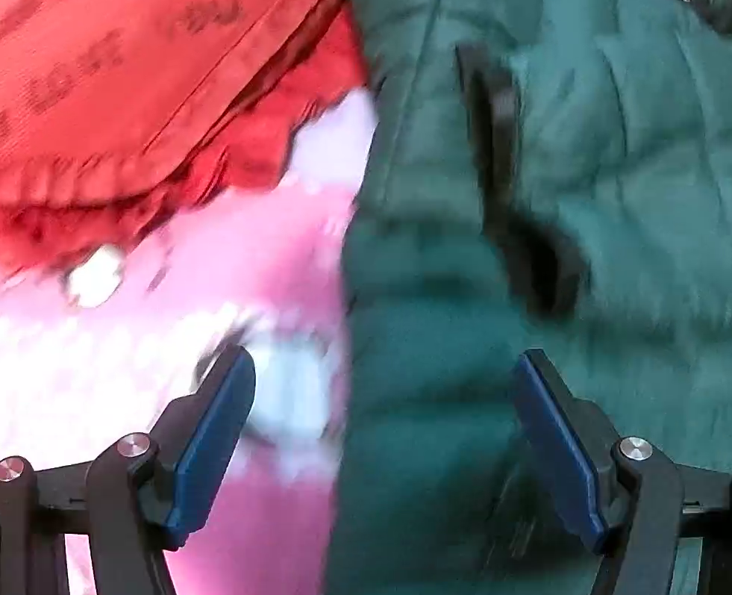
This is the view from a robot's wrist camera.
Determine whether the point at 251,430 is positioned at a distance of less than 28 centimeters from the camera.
yes

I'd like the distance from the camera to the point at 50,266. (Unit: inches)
Estimated at 7.4 inches.

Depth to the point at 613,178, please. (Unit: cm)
Around 15.6 centimeters.

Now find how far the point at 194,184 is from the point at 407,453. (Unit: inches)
~6.1 inches

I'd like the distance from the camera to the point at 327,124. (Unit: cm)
Its depth is about 23.3 centimeters.

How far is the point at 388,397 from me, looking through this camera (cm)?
Approximately 13.9 centimeters.

